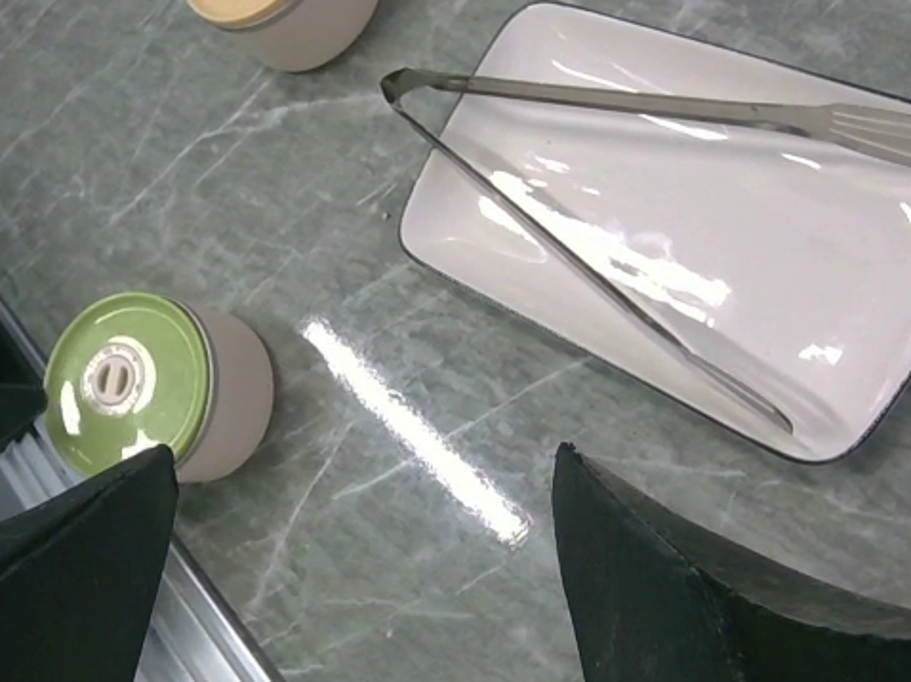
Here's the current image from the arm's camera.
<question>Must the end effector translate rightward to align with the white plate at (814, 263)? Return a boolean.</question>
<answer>true</answer>
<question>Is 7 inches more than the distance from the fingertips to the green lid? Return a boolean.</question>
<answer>false</answer>
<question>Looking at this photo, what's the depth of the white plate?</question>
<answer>12.9 inches from the camera.</answer>
